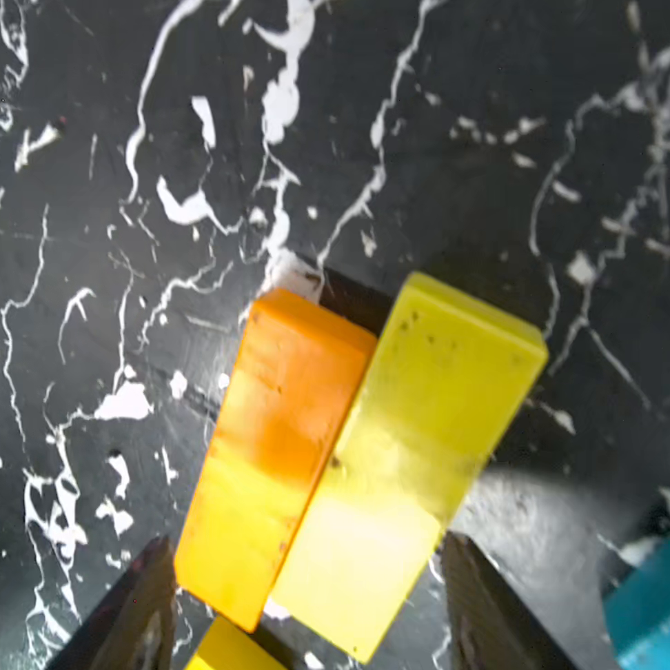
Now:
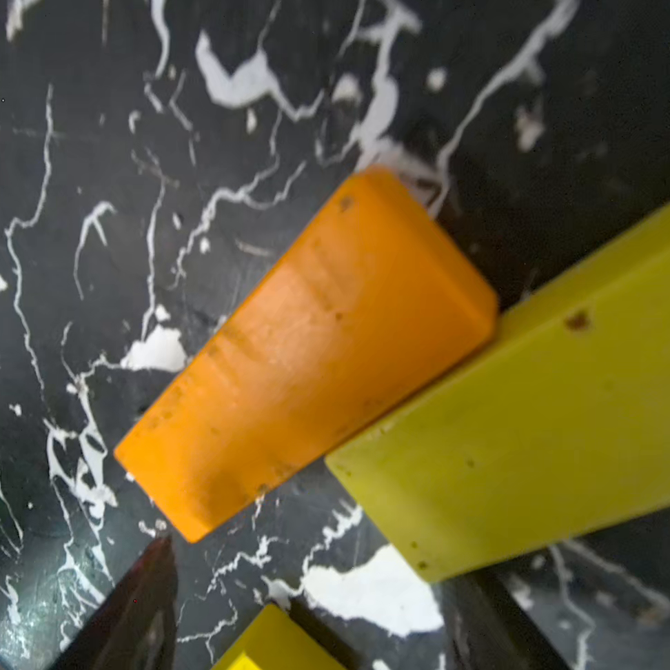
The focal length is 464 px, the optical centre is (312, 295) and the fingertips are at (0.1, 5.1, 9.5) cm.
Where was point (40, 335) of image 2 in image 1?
[24, 395]
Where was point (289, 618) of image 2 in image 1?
[236, 627]
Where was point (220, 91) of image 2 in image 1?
[174, 214]
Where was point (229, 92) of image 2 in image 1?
[180, 215]
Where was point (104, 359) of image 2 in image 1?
[80, 412]
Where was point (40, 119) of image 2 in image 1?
[37, 227]
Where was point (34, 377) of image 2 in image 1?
[16, 431]
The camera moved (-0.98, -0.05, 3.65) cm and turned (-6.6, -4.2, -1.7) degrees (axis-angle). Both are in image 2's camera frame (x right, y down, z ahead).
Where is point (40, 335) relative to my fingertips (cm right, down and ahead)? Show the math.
In image 1: (24, 395)
Lens distortion: small
Corrected for the turn = (24, 395) rotated by (6.6, 4.2, 1.7) degrees = (71, 330)
Shift in x = 71 - 40 = 31 px
Pixels from centre = 71 - 312 = -241 px
Depth = (focal length * move right - pixels from centre * move ahead) / shift = (464 * (-0.98) - (-241) * 3.65) / 31 = (-454.72 - (-879.65)) / 31 = 424.93 / 31 = 13.7 cm
Right of the camera = (x - centre x) * depth / focal length = (40 - 312) * 13.7 / 464 = -8.0 cm
Down from the camera = (y - centre y) * depth / focal length = (335 - 295) * 13.7 / 464 = 1.2 cm
From the fingertips = (right, down, depth) - fingertips = (-8.0, 1.2, 13.7) - (0.1, 5.1, 9.5) = (-8.1, -3.9, 4.2) cm
Between the fingers? no
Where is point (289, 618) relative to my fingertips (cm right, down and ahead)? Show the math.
In image 1: (236, 627)
Lens distortion: small
Corrected for the turn = (236, 627) rotated by (6.6, 4.2, 1.7) degrees = (266, 548)
Shift in y = 548 - 618 = -70 px
Pixels from centre = 548 - 295 = 253 px
Depth = (focal length * move down - pixels from centre * move ahead) / shift = (464 * (-0.05) - 253 * 3.65) / (-70) = (-23.2 - 923.45) / (-70) = -946.65 / (-70) = 13.5 cm
Right of the camera ~ -0.7 cm
Down from the camera ~ 8.8 cm
From the fingertips = (right, down, depth) - fingertips = (-0.7, 8.8, 13.5) - (0.1, 5.1, 9.5) = (-0.8, 3.7, 4.0) cm
Between the fingers? no
